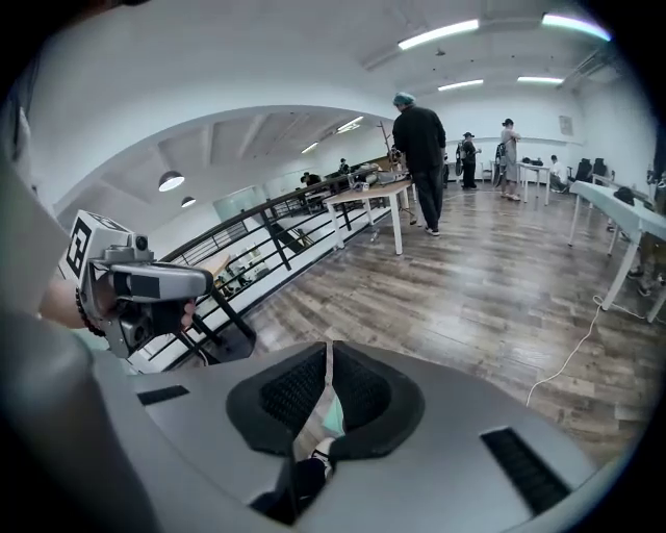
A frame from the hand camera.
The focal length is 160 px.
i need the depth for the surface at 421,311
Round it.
Roughly 103 centimetres.
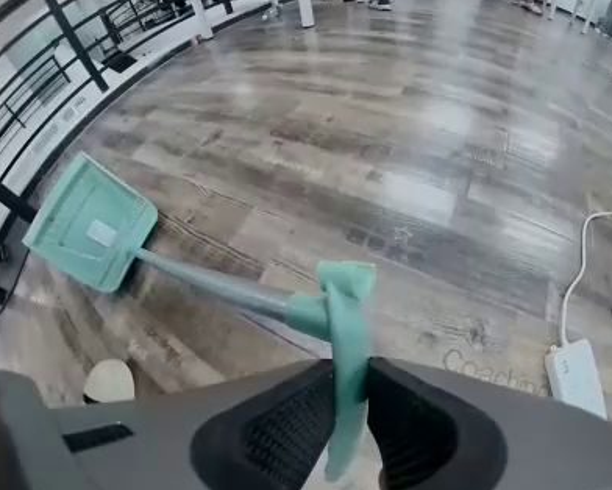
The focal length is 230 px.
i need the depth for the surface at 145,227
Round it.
Roughly 53 centimetres.
